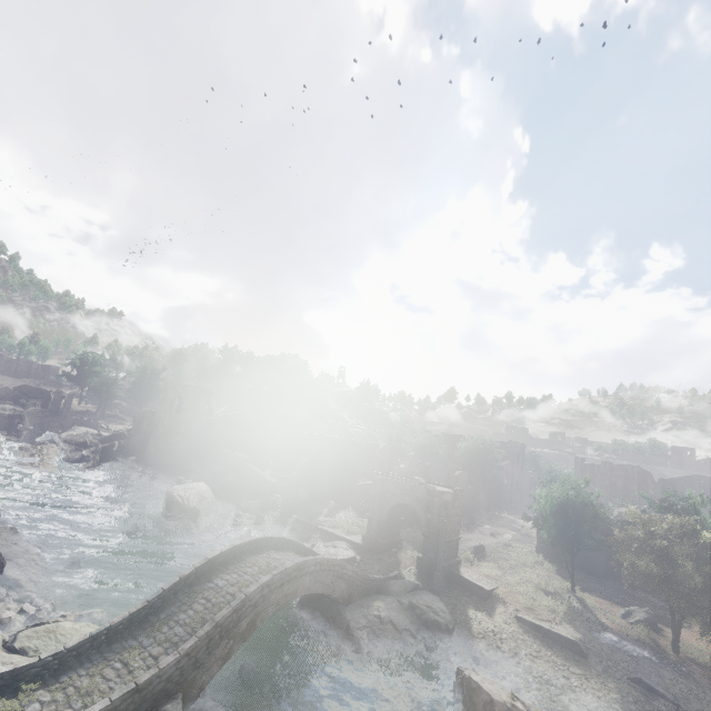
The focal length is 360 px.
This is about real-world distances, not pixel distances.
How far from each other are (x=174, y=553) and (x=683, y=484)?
78521 millimetres

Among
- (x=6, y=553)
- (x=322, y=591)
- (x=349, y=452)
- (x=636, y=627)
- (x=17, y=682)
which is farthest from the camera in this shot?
(x=349, y=452)

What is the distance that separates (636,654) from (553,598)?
16.0 ft

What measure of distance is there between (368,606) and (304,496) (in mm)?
23875

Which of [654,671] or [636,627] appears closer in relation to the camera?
[654,671]

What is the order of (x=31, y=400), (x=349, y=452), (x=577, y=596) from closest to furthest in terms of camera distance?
(x=577, y=596), (x=349, y=452), (x=31, y=400)

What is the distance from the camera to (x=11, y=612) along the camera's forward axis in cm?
1580

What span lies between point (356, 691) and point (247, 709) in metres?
5.31

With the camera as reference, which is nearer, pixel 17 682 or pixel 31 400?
pixel 17 682

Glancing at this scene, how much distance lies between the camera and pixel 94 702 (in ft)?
38.2

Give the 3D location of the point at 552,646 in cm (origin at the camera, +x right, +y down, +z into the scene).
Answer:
(1179, 1737, 2125)

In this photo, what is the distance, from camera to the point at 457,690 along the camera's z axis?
55.2ft

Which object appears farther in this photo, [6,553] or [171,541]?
[171,541]

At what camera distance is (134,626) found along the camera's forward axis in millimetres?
14984

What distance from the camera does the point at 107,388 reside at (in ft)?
259

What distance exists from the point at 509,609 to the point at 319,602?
13.1m

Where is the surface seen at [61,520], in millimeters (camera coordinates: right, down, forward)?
(-24797, 13922, 30000)

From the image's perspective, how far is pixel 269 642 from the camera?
757 inches

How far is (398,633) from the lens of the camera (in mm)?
19984

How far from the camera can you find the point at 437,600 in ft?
75.4

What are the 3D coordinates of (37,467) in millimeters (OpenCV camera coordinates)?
(-37631, 13200, 42031)

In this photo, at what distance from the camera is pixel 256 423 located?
64000mm

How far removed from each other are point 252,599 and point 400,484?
17792mm
